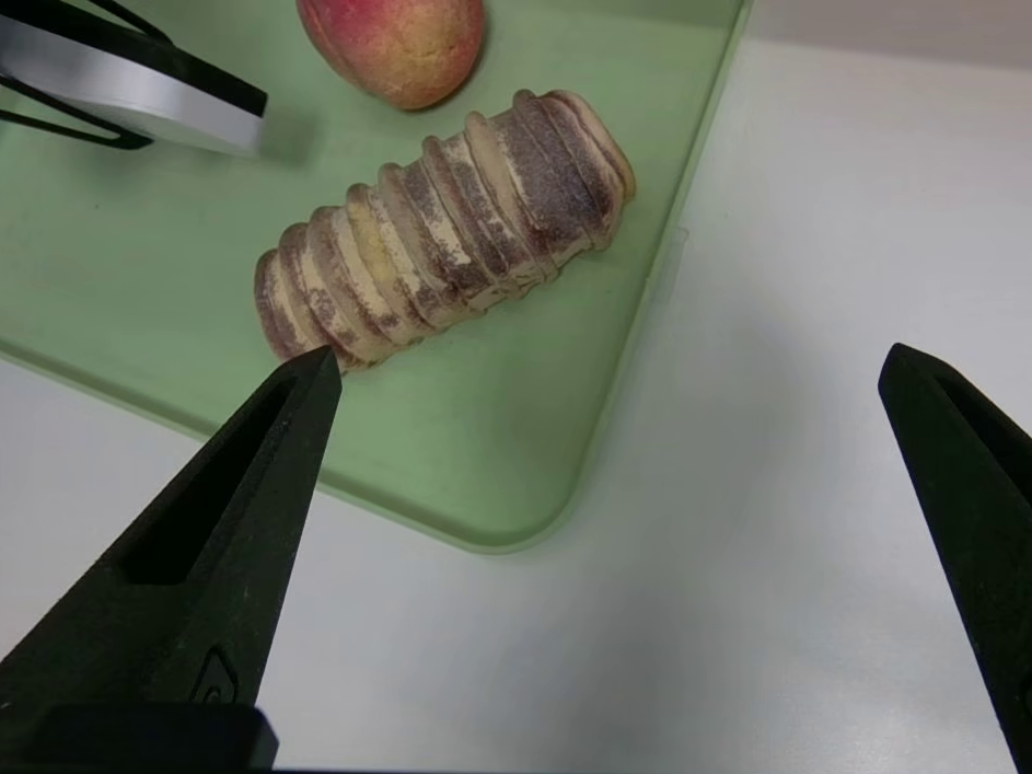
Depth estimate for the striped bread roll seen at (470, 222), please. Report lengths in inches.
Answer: 9.8 in
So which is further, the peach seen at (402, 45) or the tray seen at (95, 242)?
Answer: The tray
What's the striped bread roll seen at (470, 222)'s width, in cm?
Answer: 6.4 cm
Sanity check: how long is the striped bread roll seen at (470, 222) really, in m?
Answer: 0.148 m
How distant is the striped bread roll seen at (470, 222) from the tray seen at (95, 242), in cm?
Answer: 22.4 cm
